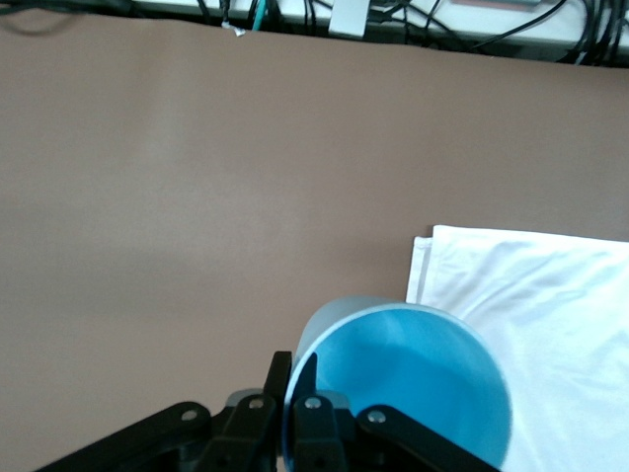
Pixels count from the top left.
How far is pixel (126,227) from the cloth at (532,296)?
17.9 inches

I'd like the distance from the camera to pixel (265,368).
16.6 inches

How do the cloth at (532,296) and pixel (470,432) compare, which is closer to the camera?
pixel (470,432)

